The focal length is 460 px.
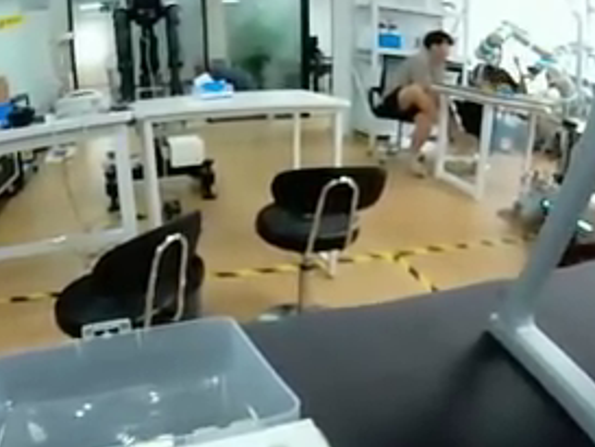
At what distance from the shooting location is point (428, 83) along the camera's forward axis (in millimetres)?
3418

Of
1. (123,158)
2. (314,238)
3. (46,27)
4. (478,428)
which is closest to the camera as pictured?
(478,428)

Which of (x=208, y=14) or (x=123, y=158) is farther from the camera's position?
(x=208, y=14)

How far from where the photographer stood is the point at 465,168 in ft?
12.310

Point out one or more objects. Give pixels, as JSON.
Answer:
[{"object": "clear plastic box", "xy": [112, 389]}]

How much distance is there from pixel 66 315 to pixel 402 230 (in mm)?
1901

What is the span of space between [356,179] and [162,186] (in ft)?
7.356

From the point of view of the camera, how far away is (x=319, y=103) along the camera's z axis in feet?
5.553

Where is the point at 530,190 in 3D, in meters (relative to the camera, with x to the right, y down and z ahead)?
(1.567, -0.266, 2.835)

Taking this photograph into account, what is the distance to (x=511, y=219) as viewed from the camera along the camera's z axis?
110.35 inches

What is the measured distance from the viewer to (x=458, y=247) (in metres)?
2.346

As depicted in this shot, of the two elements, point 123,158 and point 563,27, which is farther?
point 563,27

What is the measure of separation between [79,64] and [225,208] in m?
3.547

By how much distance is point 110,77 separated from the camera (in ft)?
16.454

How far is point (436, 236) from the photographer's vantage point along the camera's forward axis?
8.097 feet

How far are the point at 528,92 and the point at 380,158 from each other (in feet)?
4.707

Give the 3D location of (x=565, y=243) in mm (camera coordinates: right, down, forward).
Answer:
(165, 6, 250)

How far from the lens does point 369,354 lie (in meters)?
0.275
